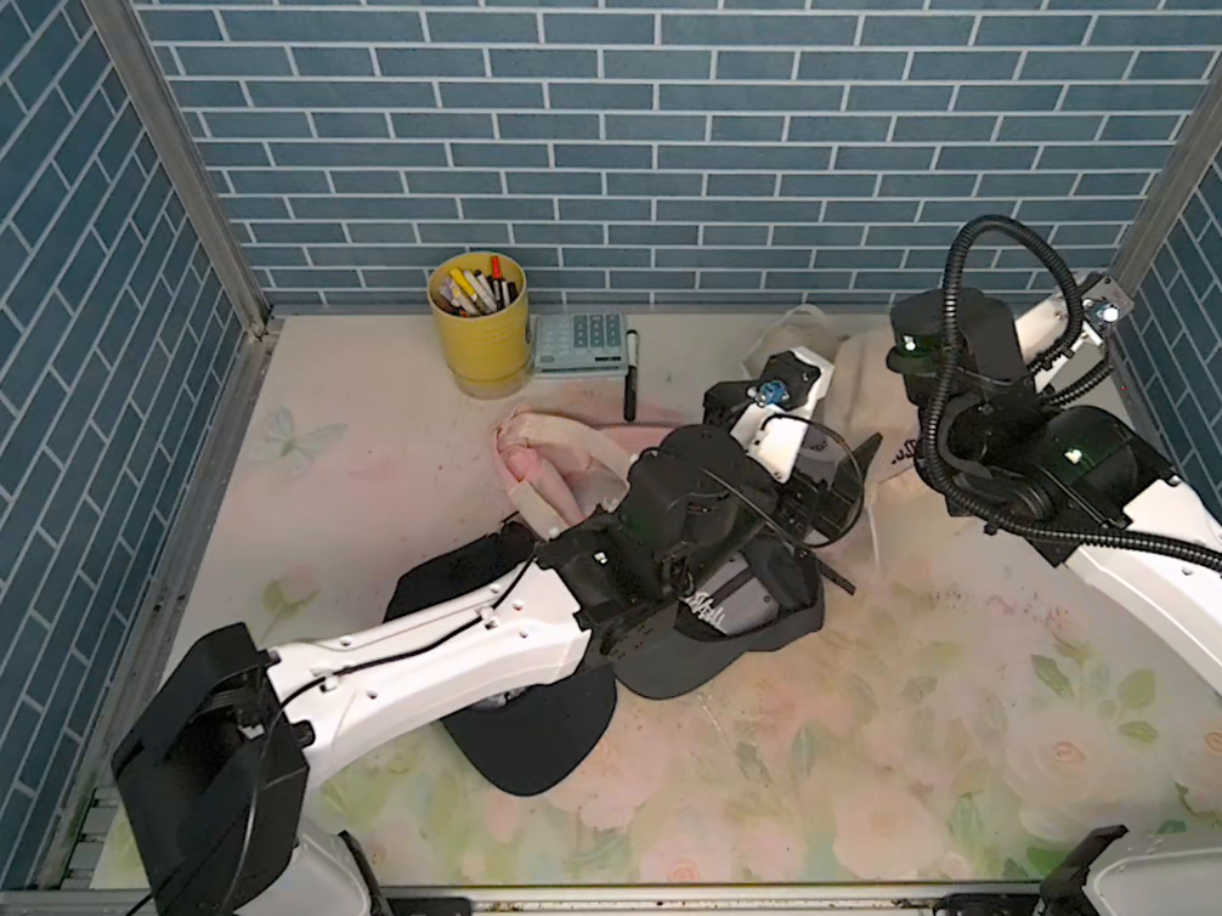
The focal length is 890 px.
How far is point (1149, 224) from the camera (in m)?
1.137
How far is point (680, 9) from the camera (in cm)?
93.8
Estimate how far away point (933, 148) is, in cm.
107.8
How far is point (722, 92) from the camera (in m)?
1.009
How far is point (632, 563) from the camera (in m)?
0.603
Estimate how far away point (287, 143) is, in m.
1.067
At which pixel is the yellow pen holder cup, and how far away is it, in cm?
(479, 299), 109.7 cm
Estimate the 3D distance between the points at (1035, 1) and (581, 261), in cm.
61.4
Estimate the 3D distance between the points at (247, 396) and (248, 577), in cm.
29.0
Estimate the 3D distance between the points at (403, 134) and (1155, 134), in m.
0.889
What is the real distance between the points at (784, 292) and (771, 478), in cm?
65.1
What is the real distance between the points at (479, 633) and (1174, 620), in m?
0.377
